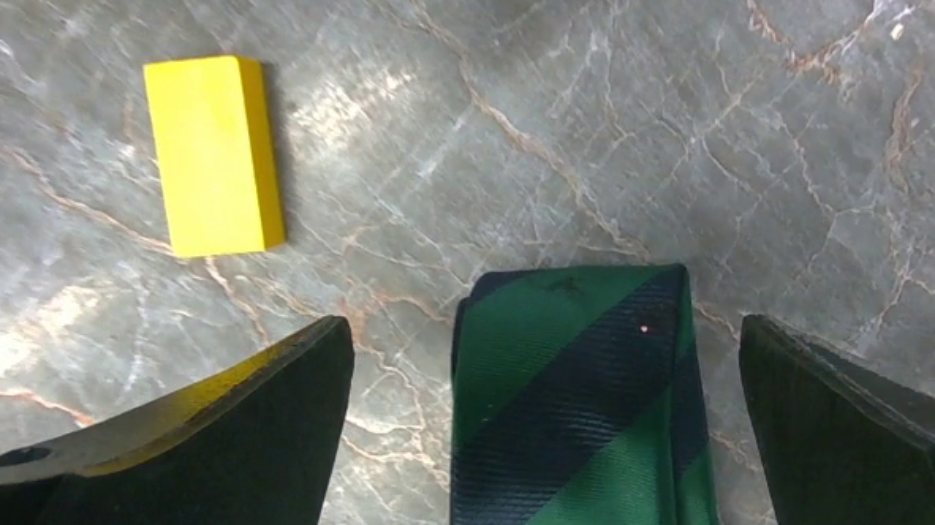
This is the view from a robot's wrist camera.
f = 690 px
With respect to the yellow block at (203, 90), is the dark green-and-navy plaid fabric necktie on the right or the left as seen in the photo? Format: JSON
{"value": "right"}

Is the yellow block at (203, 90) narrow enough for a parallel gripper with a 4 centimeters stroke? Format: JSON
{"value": true}

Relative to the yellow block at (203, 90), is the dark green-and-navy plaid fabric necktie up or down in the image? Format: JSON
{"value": "down"}

